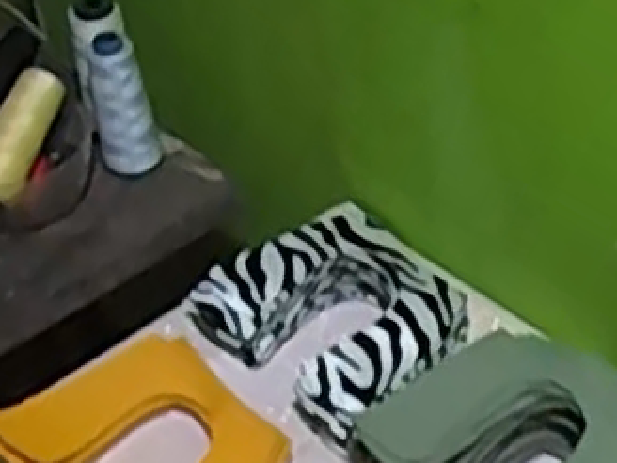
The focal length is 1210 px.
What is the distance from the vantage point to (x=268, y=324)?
0.800m

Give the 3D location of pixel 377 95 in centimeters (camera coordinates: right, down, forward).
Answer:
(4.8, -9.3, 84.0)

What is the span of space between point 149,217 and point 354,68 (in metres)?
0.229

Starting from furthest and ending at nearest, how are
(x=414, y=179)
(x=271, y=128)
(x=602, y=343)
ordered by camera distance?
(x=271, y=128), (x=414, y=179), (x=602, y=343)

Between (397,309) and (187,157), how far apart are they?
11.70 inches

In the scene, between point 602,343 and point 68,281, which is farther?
point 68,281

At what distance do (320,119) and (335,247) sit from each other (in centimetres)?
12.3

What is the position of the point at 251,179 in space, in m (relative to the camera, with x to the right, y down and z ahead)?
(-0.046, -0.041, 0.992)

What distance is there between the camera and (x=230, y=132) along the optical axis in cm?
102.1

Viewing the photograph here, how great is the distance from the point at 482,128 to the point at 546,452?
0.210 m

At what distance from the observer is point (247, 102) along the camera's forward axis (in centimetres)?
99.5

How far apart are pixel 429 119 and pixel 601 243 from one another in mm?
149

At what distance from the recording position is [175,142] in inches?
39.74

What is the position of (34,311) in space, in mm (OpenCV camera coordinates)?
(-197, 59, 894)

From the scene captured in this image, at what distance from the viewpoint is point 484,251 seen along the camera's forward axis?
823mm

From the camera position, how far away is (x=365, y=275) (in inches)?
32.76

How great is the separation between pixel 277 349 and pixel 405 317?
10.1 cm

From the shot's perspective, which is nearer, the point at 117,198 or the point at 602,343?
the point at 602,343

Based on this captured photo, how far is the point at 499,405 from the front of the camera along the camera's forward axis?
69.2 cm

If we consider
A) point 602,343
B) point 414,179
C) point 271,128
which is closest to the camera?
point 602,343

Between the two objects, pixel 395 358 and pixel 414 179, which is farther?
pixel 414 179

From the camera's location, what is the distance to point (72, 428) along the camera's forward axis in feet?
2.485

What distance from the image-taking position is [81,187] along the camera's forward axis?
0.971 m
